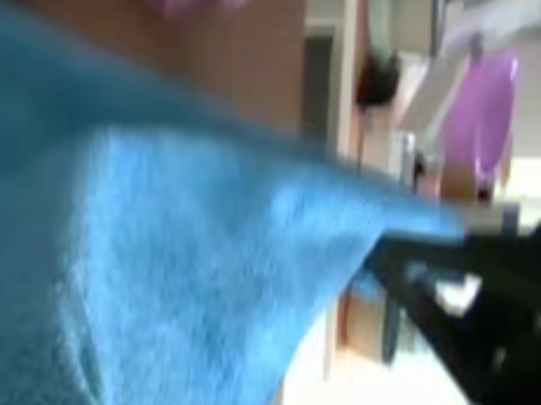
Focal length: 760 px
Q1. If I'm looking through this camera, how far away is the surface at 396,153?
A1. approx. 1.468 m

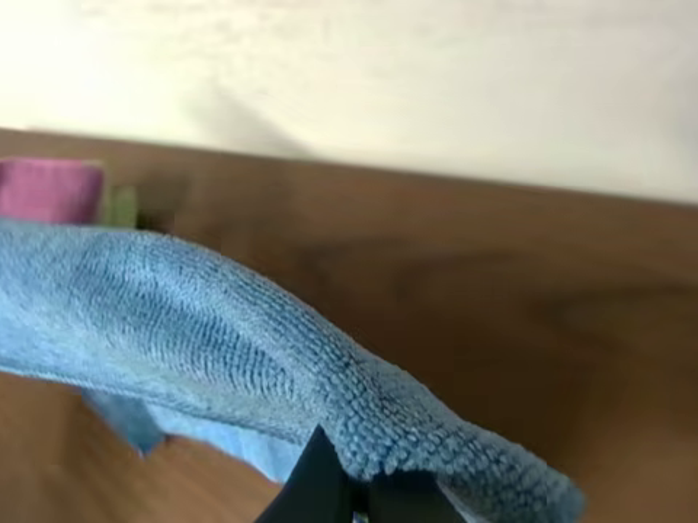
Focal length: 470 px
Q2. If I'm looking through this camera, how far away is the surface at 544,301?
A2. approx. 0.325 m

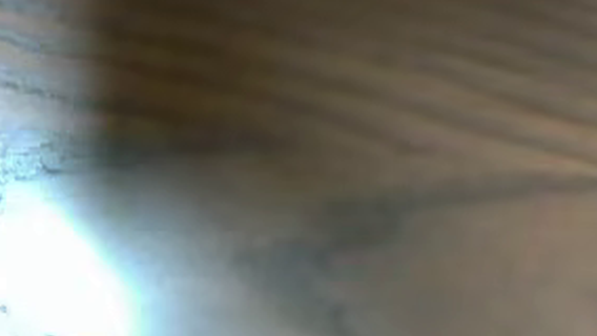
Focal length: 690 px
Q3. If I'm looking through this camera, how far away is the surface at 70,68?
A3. approx. 0.162 m

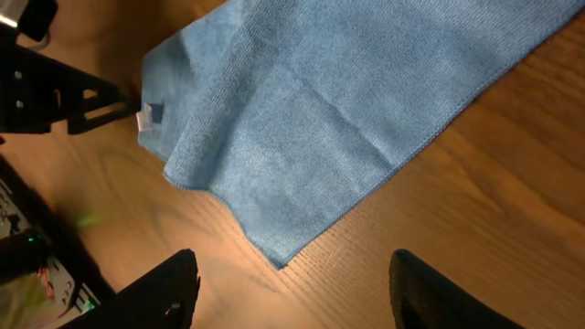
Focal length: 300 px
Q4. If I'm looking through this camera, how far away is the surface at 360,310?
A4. approx. 0.250 m

